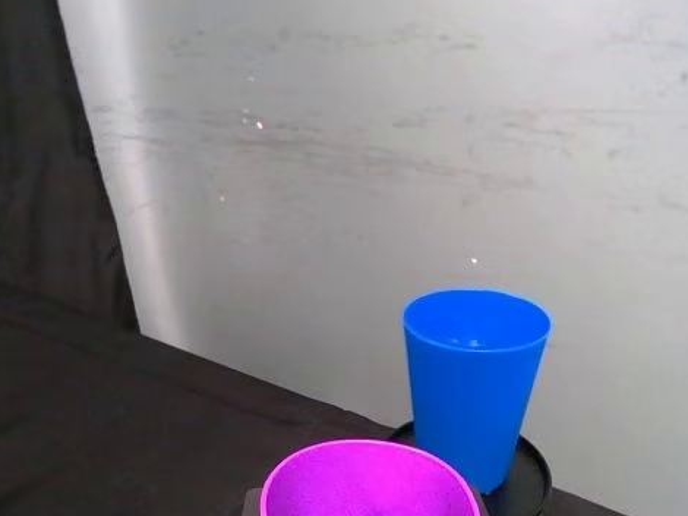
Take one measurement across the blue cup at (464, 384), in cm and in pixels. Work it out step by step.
Real span ≈ 5.3 cm
Edge pixels: (407, 367), (528, 403)
Span in pixels = sqrt((528 - 407)^2 + (403 - 367)^2) = 126 px
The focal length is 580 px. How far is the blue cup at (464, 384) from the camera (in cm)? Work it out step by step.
Depth = focal length * real span / span in pixels = 580 * 5.3 / 126 = 24.4 cm
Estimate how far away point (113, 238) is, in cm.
93.9
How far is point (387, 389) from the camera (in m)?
0.857
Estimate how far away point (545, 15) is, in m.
0.554
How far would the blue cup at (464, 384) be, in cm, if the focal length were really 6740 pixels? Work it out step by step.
Depth = focal length * real span / span in pixels = 6740 * 5.3 / 126 = 283.5 cm
